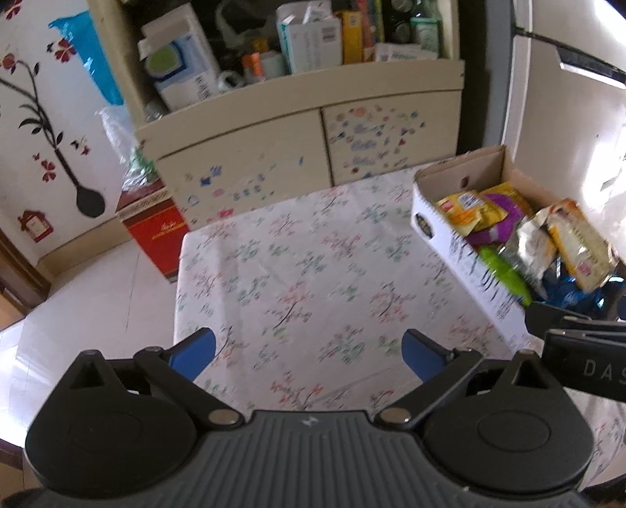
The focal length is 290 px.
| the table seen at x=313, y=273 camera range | 37.7 centimeters |
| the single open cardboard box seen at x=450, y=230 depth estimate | 30.3 centimeters |
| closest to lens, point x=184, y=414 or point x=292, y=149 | point x=184, y=414 |
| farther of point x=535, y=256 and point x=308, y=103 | point x=308, y=103 |
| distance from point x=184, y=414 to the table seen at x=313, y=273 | 32.3 centimeters |
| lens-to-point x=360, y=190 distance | 48.3 centimeters |
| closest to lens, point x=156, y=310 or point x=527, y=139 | point x=527, y=139 |
